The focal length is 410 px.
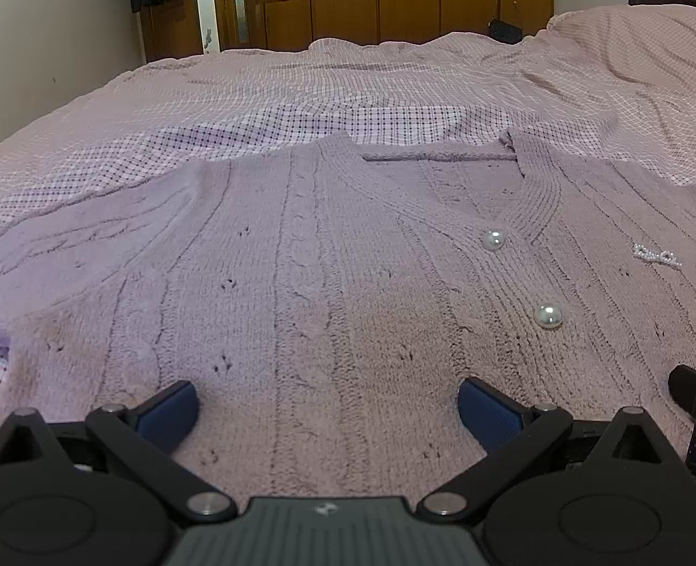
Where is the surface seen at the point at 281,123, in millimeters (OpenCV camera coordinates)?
(-65, -161, 382)

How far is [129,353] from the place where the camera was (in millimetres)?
153

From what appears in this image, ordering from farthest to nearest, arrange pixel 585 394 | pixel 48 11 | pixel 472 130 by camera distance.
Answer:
pixel 48 11
pixel 472 130
pixel 585 394

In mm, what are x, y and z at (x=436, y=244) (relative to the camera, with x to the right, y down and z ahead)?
(49, -22, 221)

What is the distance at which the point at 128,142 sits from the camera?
1.172ft

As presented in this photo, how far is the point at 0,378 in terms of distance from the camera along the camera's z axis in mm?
134

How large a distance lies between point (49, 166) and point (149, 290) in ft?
1.016

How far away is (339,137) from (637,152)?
1.164 feet

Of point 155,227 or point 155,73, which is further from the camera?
point 155,73

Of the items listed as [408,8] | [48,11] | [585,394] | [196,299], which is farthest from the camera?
[408,8]

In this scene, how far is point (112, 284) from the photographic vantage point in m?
0.189

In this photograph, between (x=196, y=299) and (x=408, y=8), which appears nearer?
(x=196, y=299)

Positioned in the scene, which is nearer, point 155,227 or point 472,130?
point 155,227

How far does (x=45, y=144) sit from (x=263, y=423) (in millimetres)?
588

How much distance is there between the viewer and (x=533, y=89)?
614 millimetres

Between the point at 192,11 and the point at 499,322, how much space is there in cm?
306.8

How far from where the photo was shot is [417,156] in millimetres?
319

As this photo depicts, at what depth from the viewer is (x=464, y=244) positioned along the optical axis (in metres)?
0.221

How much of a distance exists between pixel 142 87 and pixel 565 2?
9.305ft

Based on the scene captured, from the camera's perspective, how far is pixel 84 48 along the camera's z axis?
185.0 cm

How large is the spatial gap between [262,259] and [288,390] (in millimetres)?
87

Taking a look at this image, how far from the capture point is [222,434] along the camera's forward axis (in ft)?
0.409

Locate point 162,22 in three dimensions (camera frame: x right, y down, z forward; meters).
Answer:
(-1.361, -1.981, 2.353)
